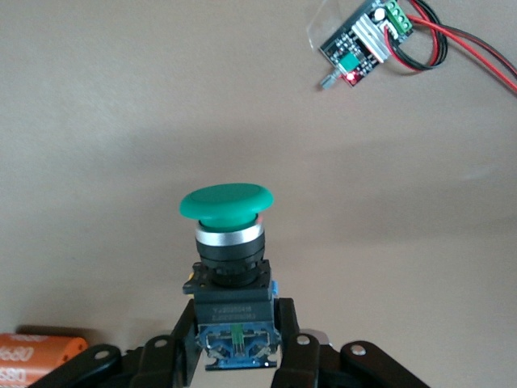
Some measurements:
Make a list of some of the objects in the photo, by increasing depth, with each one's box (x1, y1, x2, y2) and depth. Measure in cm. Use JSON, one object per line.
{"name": "small circuit board", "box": [320, 0, 413, 89], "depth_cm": 20.1}
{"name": "orange cylindrical battery", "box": [0, 334, 87, 388], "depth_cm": 28.6}

